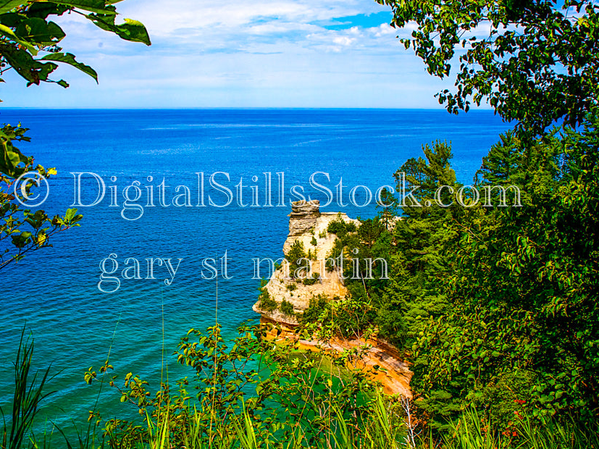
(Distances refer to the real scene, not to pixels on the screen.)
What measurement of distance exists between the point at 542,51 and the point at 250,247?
4124 cm

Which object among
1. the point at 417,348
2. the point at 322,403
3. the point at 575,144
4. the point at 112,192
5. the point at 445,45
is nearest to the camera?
the point at 322,403

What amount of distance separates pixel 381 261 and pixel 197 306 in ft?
45.8

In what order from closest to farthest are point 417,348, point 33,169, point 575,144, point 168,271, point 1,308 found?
1. point 33,169
2. point 575,144
3. point 417,348
4. point 1,308
5. point 168,271

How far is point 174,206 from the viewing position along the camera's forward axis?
64.4 meters

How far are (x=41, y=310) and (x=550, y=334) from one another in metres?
33.1

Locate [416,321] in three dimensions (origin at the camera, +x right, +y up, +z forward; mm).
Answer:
(4048, -3354, 16462)

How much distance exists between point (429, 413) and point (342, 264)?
1600cm

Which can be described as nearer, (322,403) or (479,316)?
(322,403)

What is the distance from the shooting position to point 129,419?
801 inches

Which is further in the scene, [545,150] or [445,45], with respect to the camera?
[545,150]

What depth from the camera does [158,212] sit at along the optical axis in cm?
6193

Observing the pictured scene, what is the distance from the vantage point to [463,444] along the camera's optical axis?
2.95 meters

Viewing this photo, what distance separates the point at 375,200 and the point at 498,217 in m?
51.8

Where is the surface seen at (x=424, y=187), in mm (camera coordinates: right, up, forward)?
(6680, 1991, 25475)

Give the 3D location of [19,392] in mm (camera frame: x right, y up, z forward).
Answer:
(-1431, -857, 2325)

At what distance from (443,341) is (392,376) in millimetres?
16231

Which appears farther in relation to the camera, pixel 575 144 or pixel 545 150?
pixel 545 150

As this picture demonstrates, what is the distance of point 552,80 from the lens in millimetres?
7059

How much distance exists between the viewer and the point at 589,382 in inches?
263

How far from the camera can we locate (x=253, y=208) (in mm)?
64454

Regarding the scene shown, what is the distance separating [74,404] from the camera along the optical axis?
21.2 meters

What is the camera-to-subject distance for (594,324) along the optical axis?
20.7 feet
